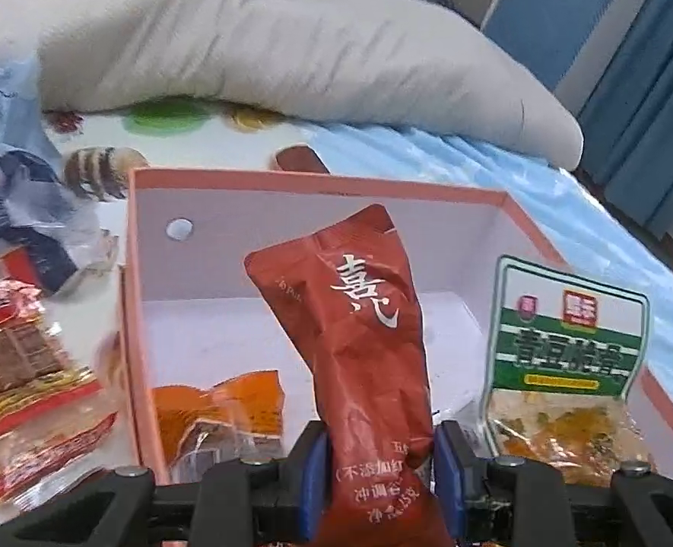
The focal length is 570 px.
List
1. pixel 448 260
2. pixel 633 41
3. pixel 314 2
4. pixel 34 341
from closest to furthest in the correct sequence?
pixel 34 341 < pixel 448 260 < pixel 314 2 < pixel 633 41

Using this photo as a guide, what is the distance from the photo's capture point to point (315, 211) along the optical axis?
0.411 metres

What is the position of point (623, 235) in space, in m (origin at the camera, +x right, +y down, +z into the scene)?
(0.408, -0.059, 0.742)

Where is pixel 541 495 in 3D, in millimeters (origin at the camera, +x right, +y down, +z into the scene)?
(34, 37, 86)

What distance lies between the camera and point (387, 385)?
159mm

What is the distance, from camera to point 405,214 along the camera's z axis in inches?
17.36

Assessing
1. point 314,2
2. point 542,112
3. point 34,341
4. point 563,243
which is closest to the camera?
point 34,341

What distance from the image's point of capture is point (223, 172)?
1.200 ft

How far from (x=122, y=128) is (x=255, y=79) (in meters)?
0.161

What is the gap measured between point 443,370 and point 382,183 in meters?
0.157

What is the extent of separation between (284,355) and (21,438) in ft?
0.654

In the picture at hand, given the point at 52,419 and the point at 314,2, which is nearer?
the point at 52,419

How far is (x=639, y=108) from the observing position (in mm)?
1988

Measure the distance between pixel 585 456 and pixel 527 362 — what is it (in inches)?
1.88

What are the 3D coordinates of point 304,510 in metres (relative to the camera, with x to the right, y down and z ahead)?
(-0.006, 0.044, 0.099)

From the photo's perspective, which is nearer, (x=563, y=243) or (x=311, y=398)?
(x=311, y=398)

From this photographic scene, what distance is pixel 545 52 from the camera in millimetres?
1521

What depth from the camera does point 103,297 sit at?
0.408m

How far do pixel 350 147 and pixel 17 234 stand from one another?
0.411 metres

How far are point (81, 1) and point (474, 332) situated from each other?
53.2 cm

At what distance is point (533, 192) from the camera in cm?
73.0

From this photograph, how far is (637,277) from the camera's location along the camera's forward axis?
66.6 cm

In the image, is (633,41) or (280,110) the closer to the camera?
(280,110)
